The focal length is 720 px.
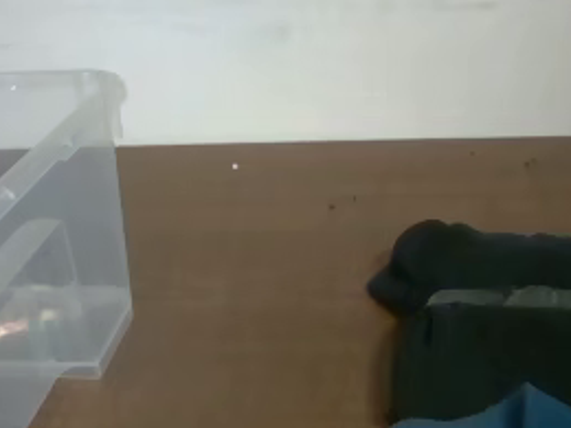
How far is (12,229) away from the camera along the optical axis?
11.19 inches

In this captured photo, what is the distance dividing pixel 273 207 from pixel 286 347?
162mm

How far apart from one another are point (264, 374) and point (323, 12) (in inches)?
12.58

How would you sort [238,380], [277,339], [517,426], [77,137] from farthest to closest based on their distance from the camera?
[277,339] > [238,380] > [77,137] > [517,426]

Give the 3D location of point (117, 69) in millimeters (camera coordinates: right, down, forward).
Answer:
(-141, -123, 619)

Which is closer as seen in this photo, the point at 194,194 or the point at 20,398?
the point at 20,398

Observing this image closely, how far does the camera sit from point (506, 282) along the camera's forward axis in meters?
0.378

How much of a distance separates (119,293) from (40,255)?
9.1 cm

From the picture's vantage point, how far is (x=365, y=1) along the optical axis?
563mm

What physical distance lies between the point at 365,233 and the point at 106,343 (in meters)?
0.189

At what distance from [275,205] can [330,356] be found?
17.9cm

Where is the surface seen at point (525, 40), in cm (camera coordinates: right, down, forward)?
(19.5, -14.0, 56.4)

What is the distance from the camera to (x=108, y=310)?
1.292ft

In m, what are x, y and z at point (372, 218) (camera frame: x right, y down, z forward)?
(0.063, 0.003, 0.507)

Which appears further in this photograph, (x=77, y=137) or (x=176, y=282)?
(x=176, y=282)

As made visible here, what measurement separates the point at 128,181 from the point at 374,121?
0.212 metres

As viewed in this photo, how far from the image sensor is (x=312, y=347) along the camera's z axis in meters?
0.387

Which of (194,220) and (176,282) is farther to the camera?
(194,220)

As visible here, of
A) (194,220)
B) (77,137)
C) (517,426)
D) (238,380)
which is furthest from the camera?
(194,220)

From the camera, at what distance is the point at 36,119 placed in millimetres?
396

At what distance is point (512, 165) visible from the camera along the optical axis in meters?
0.561

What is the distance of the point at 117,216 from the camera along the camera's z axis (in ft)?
1.260

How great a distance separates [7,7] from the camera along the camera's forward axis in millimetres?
602
